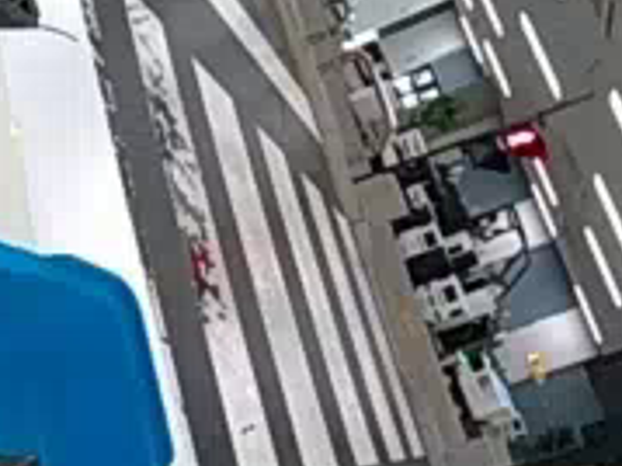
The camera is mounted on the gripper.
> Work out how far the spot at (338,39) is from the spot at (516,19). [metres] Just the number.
1.8
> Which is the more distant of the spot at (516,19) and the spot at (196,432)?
spot at (516,19)
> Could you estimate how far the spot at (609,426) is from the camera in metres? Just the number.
1.6
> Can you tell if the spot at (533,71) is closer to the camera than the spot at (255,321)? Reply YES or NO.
NO
